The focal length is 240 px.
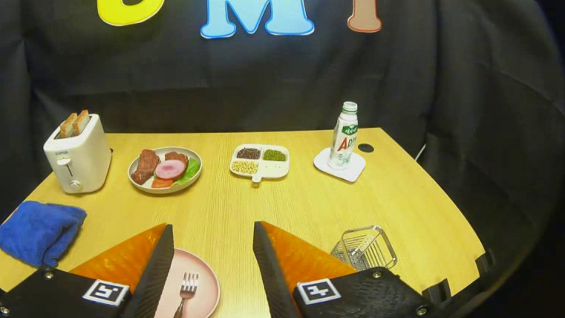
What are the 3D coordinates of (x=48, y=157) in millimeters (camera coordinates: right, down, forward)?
(-528, 19, 370)

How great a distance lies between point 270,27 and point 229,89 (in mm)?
286

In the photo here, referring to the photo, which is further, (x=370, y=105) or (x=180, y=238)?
(x=370, y=105)

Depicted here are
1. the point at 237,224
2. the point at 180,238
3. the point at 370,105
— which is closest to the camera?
the point at 180,238

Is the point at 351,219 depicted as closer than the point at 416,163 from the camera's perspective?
Yes

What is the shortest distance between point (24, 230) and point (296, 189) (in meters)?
0.619

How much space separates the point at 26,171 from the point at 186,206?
3.325ft

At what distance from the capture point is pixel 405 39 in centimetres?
77.7

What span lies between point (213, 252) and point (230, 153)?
1.342 feet

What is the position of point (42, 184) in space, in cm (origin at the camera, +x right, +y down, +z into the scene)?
(-66.1, 11.8, 43.9)

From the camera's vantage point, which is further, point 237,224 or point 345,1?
point 345,1

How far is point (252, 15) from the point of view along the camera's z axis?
2.128 ft

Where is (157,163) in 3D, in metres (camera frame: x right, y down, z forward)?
(-0.339, 0.022, 0.608)

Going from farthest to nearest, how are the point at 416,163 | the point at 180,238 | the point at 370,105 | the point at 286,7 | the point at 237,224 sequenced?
the point at 370,105, the point at 416,163, the point at 286,7, the point at 237,224, the point at 180,238

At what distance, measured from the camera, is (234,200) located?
1.782 feet

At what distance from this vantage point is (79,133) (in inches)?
17.42

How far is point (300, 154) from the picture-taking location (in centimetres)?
76.0

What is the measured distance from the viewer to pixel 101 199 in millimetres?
462

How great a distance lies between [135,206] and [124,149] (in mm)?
342

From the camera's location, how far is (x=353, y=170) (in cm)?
68.0

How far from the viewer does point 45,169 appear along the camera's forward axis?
0.816 meters

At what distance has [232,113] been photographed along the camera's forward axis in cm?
84.0

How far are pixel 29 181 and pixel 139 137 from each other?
74.8 cm
